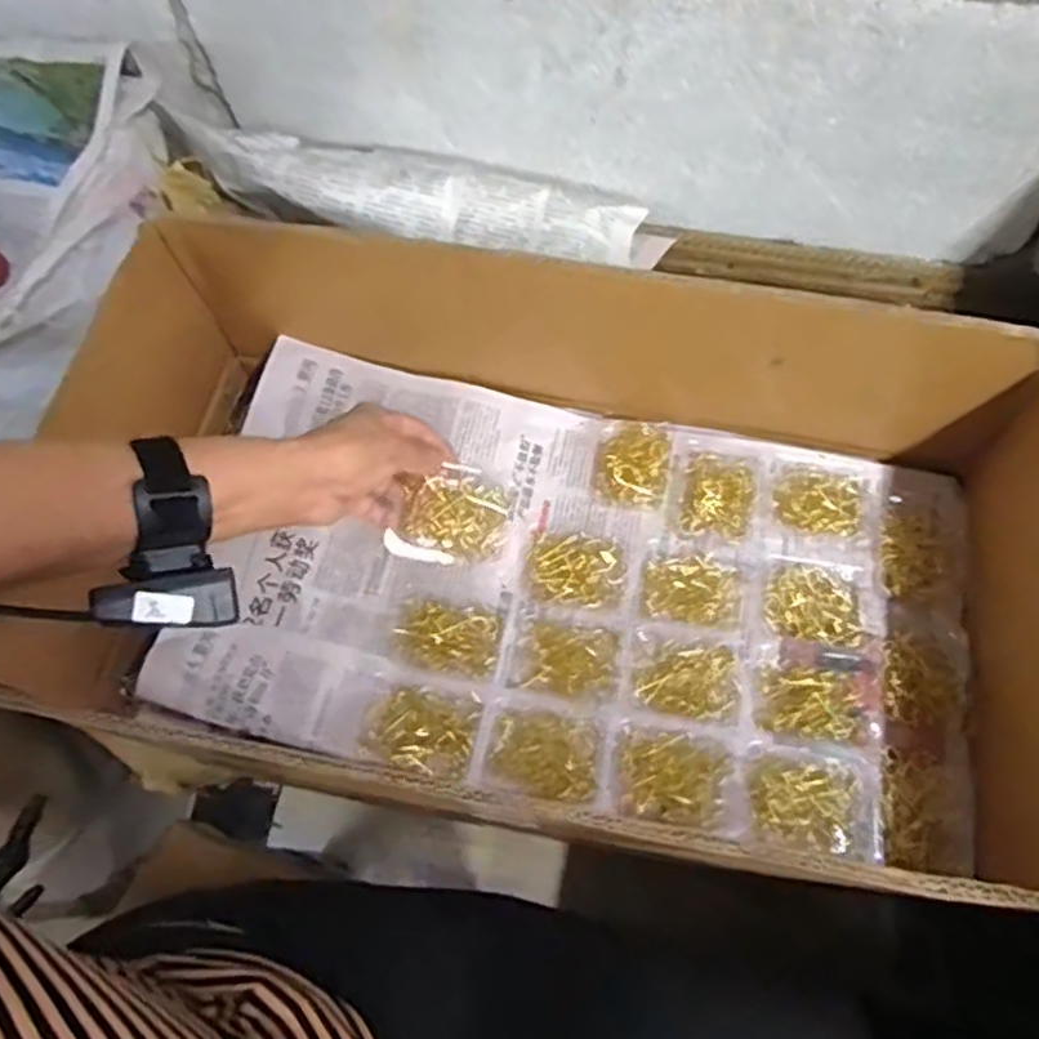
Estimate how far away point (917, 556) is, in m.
0.570
